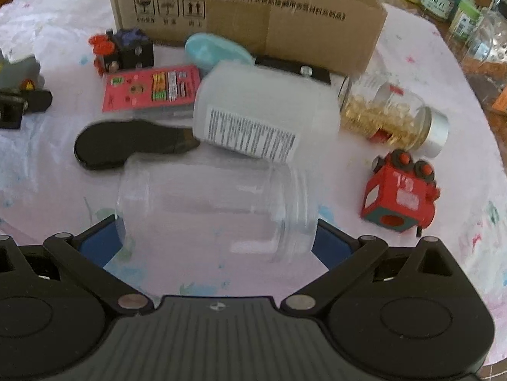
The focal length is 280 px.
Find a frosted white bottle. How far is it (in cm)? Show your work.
Pixel: (261, 117)
Endpoints: (197, 92), (338, 135)
Size in the image = sqrt((338 - 197)**2 + (135 - 92)**2) = 147 px
Actual size ~ 8.3 cm
Depth = focal length * actual size / size in the image = 280 * 8.3 / 147 = 15.8 cm
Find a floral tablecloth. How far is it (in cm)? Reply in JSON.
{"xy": [36, 189], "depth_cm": 16.8}
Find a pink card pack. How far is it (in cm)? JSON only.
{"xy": [153, 88], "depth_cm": 21.3}
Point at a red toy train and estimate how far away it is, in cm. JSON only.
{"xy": [399, 197], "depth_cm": 14.6}
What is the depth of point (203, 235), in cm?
15.7
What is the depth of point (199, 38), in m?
0.22
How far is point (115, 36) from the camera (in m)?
0.23
